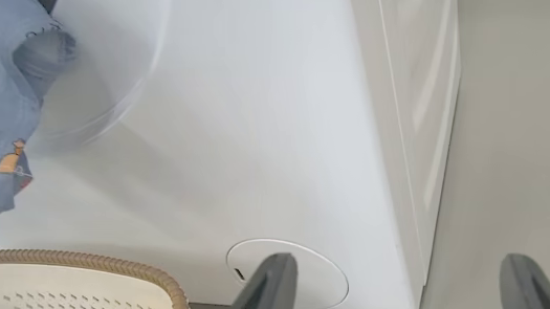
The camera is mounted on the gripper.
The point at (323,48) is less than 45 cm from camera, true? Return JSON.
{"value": true}

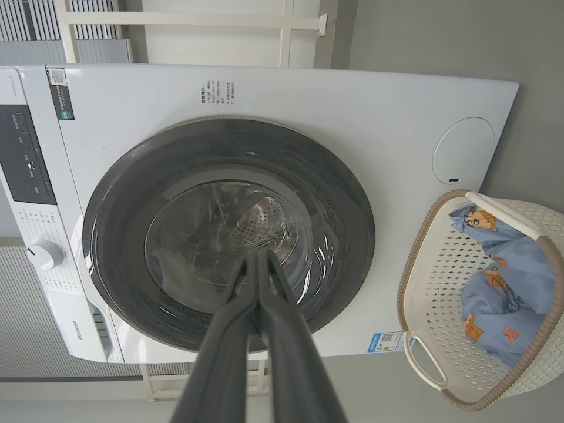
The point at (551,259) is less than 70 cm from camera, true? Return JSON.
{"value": true}

